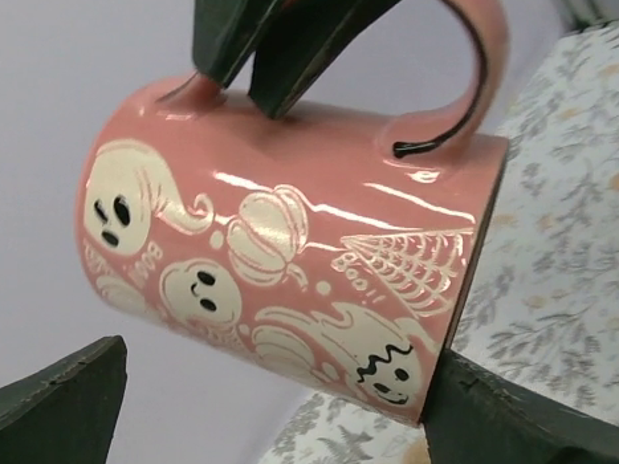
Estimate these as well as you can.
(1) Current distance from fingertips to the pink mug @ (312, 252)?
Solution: 0.041 meters.
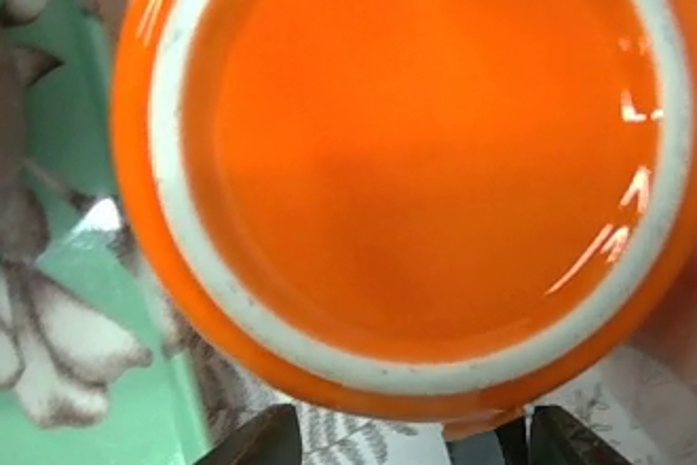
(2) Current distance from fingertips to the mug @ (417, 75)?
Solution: 0.068 meters.
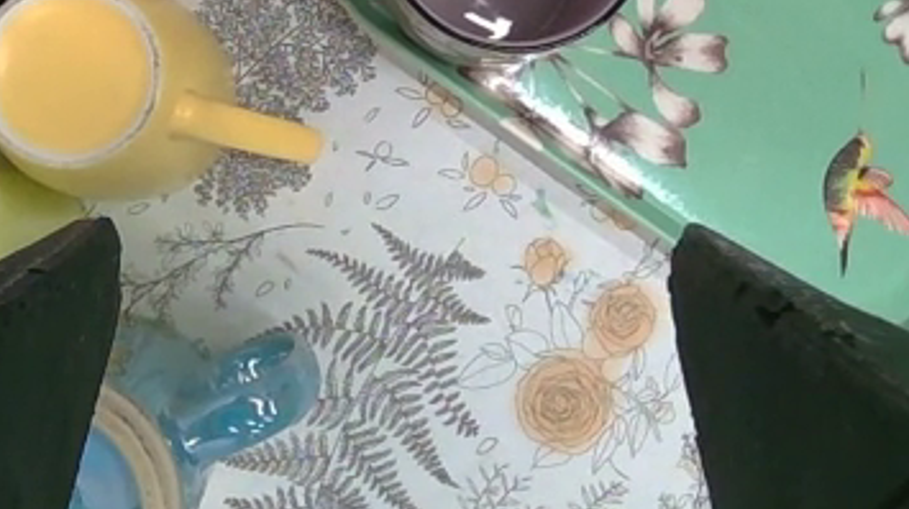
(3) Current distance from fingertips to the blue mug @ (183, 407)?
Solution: 0.184 meters.
